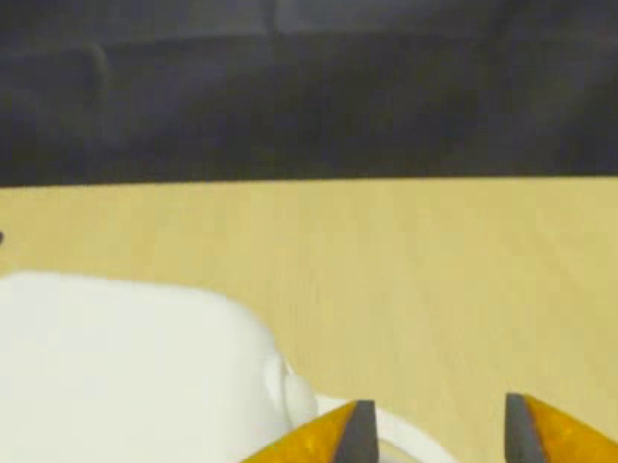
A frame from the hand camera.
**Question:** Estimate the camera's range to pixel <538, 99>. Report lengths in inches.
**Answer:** 31.0 in or so.

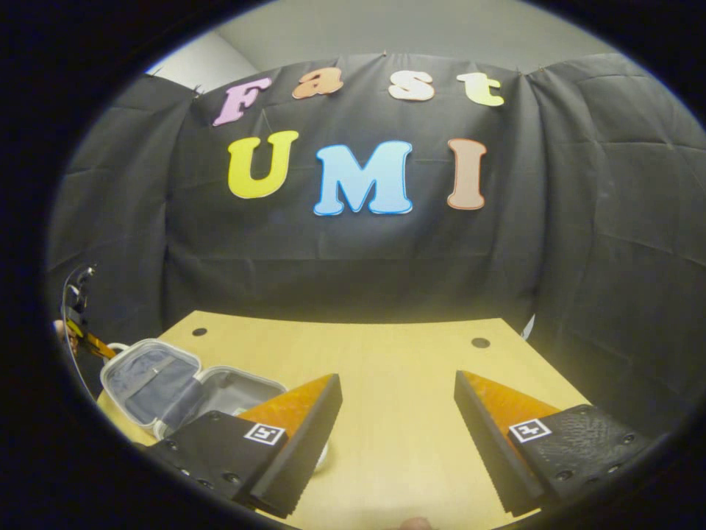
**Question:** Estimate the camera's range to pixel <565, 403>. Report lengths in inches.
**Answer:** 9.1 in or so.

